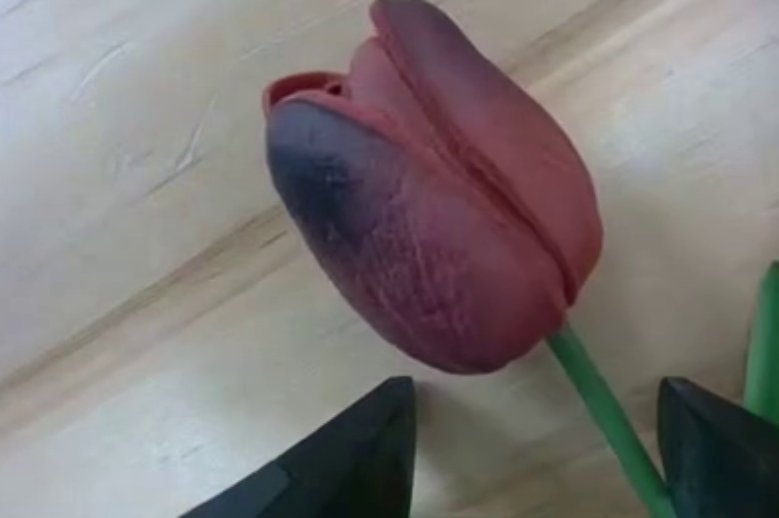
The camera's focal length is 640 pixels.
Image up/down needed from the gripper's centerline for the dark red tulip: up
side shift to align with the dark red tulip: 15 millimeters left
